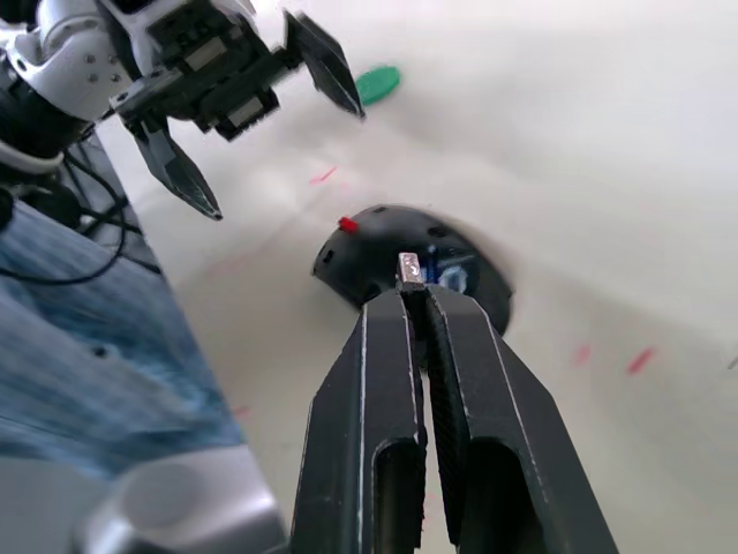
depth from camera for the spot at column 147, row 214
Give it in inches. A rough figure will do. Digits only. 16
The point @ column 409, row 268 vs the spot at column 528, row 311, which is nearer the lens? point @ column 409, row 268
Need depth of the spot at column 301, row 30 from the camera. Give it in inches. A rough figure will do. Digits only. 8
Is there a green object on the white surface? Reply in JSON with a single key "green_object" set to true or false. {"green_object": true}
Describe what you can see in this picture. Black gripper fingers with a small shiny piece at their tips point toward a dark rounded shell on a white table, with another robot gripper, a green object and someone's blue denim also in view.
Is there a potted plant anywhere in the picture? No, there isn't.
